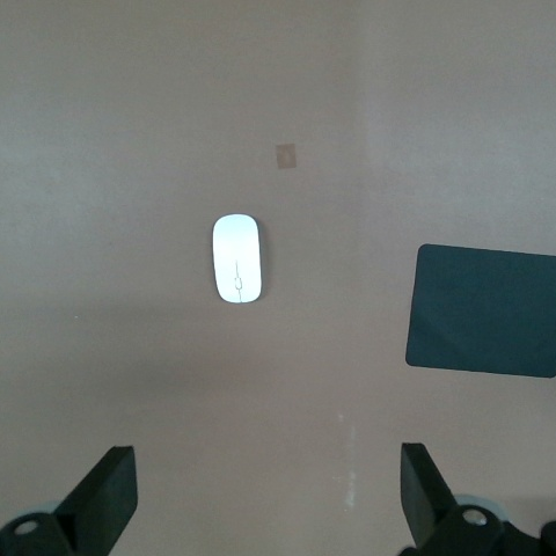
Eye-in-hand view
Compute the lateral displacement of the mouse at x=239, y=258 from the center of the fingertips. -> Left by 6.6 centimeters
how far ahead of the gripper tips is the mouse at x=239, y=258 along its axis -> 41.4 centimeters
